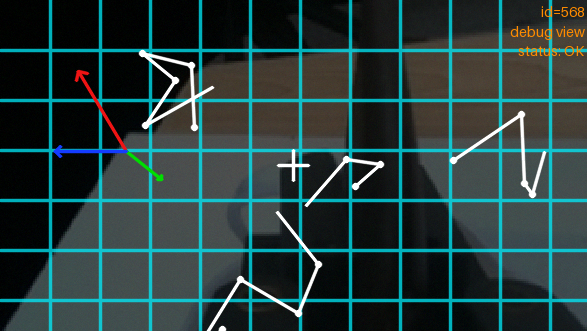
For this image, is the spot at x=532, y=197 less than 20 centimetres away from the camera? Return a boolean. False
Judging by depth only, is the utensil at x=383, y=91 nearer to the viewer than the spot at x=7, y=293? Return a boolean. True
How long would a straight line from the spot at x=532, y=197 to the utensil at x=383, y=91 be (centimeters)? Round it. 23 centimetres
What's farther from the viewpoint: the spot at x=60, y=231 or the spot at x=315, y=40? The spot at x=315, y=40
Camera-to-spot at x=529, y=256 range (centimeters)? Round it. 27 centimetres
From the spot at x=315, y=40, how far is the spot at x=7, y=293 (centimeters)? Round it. 95 centimetres
